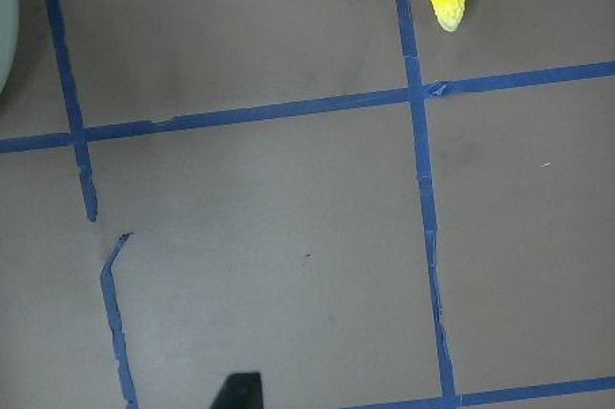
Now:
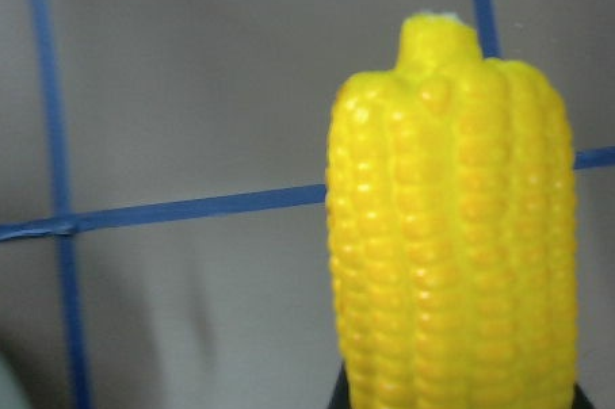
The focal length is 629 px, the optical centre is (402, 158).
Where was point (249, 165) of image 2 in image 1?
out of view
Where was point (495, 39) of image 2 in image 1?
out of view
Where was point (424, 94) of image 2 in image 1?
out of view
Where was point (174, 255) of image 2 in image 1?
out of view
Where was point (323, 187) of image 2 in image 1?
out of view
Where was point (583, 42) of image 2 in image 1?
out of view
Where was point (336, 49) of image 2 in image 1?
out of view
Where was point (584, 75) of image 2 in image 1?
out of view
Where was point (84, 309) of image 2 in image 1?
out of view
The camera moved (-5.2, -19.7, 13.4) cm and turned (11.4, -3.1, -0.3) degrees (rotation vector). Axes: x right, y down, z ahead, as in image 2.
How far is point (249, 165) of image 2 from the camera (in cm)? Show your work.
In image 1: out of view, so can't triangulate
Depth ≈ 33.4 cm
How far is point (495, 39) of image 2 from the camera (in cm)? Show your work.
In image 1: out of view, so can't triangulate
Depth ≈ 33.0 cm
